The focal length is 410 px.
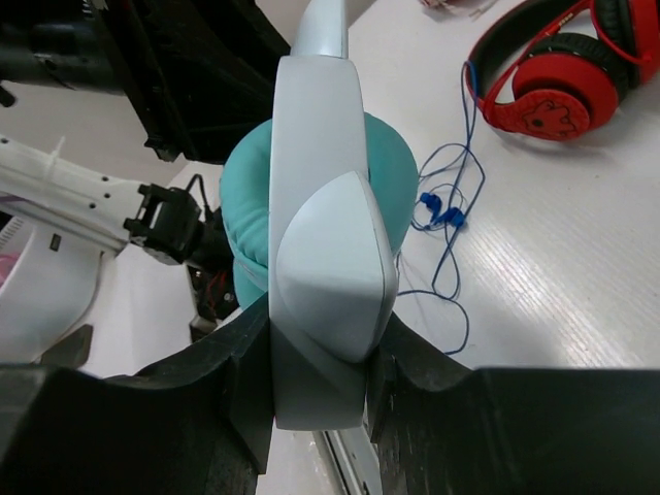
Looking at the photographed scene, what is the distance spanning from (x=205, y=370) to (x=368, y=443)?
33.7cm

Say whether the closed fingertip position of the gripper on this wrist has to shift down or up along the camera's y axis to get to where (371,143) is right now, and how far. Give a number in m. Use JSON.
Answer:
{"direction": "up", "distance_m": 0.054}

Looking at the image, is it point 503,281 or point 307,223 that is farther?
point 503,281

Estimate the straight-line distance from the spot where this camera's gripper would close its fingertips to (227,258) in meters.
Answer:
0.45

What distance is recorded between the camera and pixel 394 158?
5.69 inches

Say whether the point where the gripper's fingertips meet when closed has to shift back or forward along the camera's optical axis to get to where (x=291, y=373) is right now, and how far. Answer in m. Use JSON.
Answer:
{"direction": "back", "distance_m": 0.039}

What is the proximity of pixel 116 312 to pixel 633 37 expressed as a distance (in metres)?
0.82

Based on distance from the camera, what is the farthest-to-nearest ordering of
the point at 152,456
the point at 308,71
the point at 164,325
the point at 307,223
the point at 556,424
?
the point at 164,325 → the point at 308,71 → the point at 307,223 → the point at 152,456 → the point at 556,424

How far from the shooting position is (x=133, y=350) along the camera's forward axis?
65.2cm

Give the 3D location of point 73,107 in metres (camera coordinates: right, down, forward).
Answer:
(-0.439, -0.226, 0.662)

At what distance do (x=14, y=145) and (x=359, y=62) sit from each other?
0.46 m

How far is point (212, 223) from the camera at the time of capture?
63.4 centimetres

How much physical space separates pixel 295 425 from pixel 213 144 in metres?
0.16

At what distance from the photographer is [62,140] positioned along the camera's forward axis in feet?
2.15

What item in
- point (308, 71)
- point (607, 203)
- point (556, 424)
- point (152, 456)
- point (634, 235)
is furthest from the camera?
point (607, 203)

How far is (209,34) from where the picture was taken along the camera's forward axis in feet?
0.61

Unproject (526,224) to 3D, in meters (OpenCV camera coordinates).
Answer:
(0.169, -0.018, 0.363)

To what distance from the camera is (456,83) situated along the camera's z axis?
0.48 meters

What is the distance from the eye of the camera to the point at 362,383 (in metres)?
0.11

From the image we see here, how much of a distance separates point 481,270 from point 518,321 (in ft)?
0.19

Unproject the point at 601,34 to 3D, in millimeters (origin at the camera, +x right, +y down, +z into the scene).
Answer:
(203, -163, 310)

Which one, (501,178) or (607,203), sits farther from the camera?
(501,178)

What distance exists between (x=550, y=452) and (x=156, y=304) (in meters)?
0.72

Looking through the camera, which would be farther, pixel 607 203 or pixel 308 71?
pixel 607 203

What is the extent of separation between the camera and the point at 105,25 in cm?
17.2

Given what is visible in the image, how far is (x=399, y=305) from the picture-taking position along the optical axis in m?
0.41

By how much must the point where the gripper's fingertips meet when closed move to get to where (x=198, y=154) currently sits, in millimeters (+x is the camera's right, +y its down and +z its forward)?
(-73, -70, 76)
